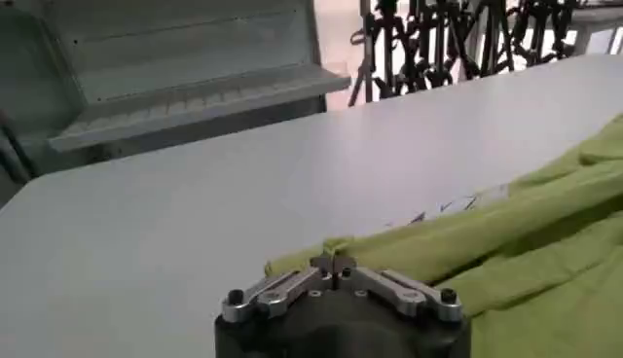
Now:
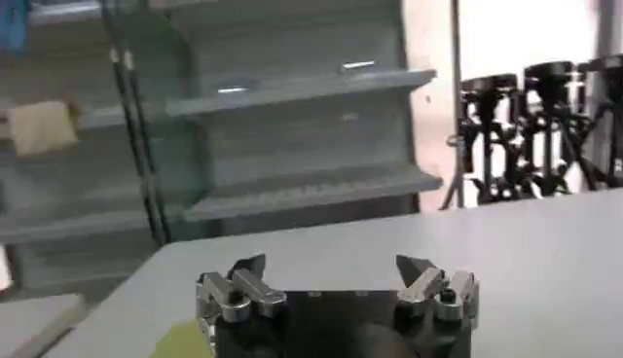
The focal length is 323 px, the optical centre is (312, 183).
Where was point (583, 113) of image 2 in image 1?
[468, 9]
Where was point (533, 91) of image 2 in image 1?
out of view
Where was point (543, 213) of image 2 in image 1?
[453, 100]
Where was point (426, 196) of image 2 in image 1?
[334, 96]
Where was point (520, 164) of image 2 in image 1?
[416, 61]
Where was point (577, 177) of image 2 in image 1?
[460, 72]
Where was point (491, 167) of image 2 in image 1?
[392, 65]
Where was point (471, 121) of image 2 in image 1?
[373, 15]
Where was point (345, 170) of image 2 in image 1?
[246, 76]
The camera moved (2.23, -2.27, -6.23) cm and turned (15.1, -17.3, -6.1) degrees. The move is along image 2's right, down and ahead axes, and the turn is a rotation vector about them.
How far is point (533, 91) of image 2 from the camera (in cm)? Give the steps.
In image 1: out of view, so can't triangulate
Depth ≈ 125.7 cm
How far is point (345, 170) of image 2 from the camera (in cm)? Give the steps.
In image 1: (246, 76)
Lens distortion: small
With the camera's turn undone = (246, 76) rotated by (-15.1, 17.3, 6.1) degrees = (352, 165)
Disparity in x = 352 − 345 = 7 px, too small to triangulate
Depth ≈ 138.6 cm
